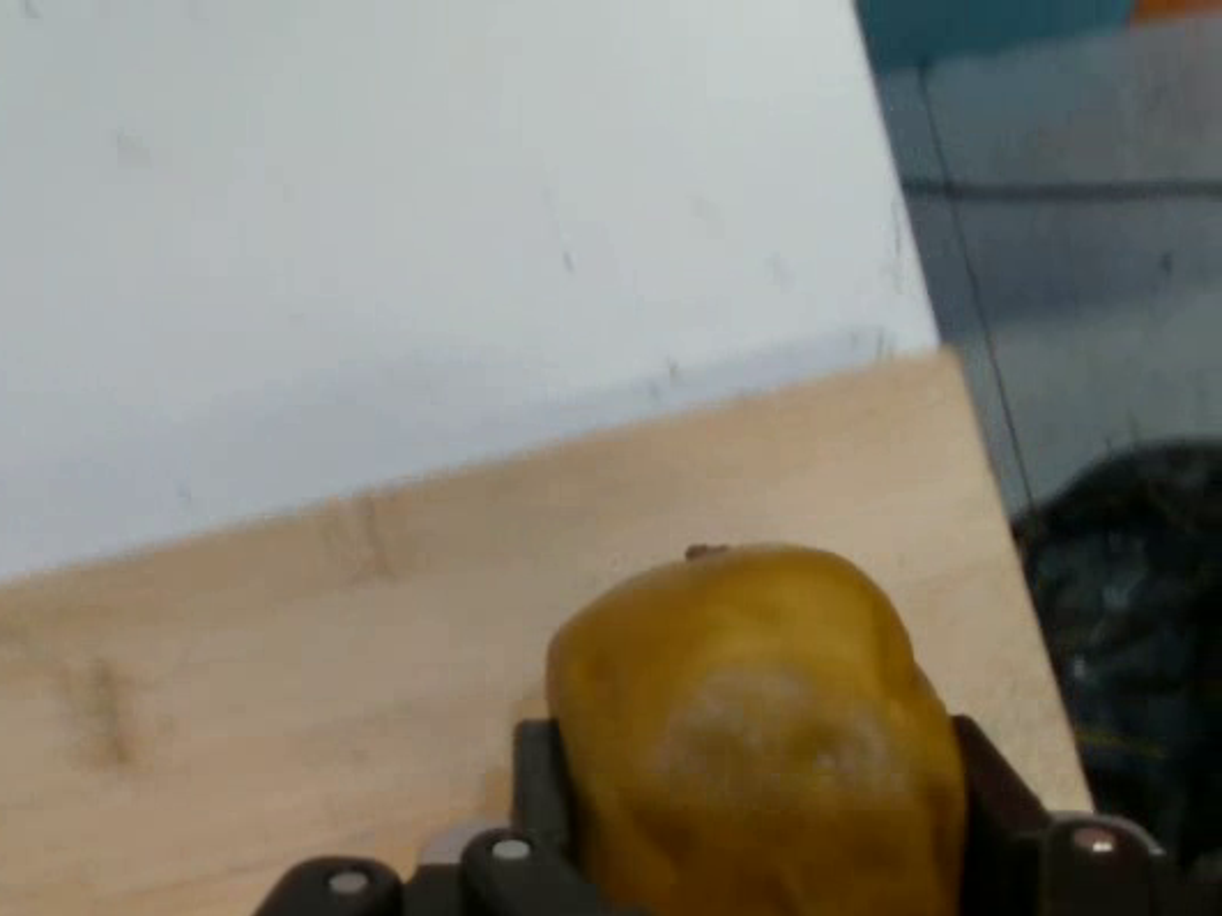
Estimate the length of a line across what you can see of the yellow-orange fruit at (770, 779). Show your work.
Real size ≈ 4.5 cm
Edge pixels: (576, 793), (962, 766)
Size in pixels = √((962 - 576)² + (793 - 766)²) = 387 px
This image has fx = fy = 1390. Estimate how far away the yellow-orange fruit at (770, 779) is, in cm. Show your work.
Distance = focal length · real size / size in pixels = 1390 · 4.5 / 387 = 16.2 cm
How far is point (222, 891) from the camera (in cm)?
28.4
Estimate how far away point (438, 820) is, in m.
0.283
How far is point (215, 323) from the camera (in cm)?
32.6
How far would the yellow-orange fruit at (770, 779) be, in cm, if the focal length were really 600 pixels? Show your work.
Distance = focal length · real size / size in pixels = 600 · 4.5 / 387 = 7.0 cm
